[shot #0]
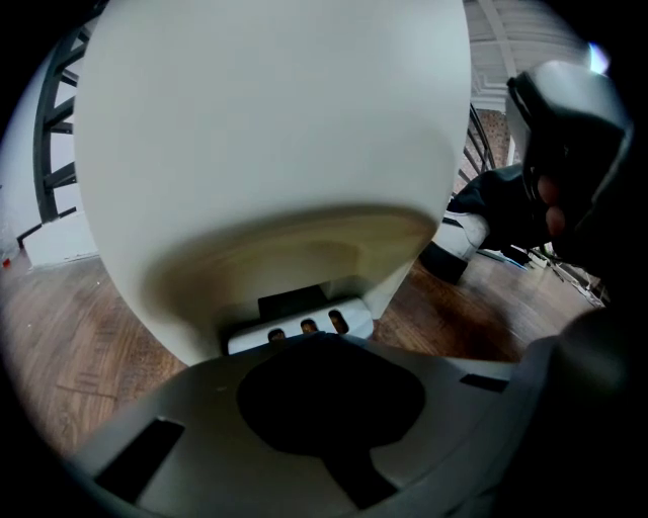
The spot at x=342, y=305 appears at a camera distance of 13.4cm.
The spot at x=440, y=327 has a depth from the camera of 19.1cm.
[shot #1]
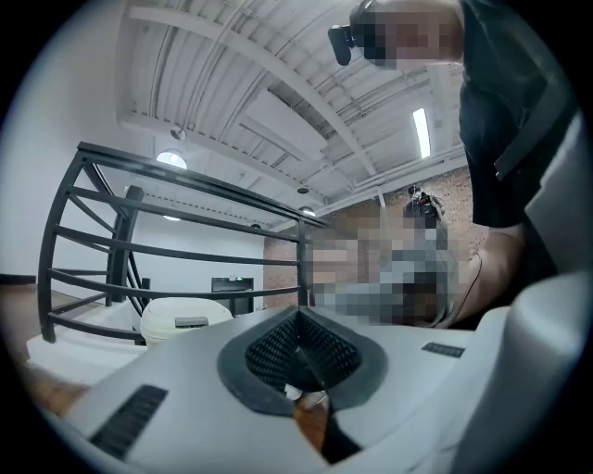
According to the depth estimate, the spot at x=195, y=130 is 216.1cm from the camera.
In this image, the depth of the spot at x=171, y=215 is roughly 59.0cm.
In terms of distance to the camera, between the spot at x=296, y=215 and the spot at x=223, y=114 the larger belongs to the spot at x=223, y=114.
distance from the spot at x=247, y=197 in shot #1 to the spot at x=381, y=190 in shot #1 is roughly 414.9cm
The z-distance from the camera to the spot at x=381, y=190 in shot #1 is 371.2cm.
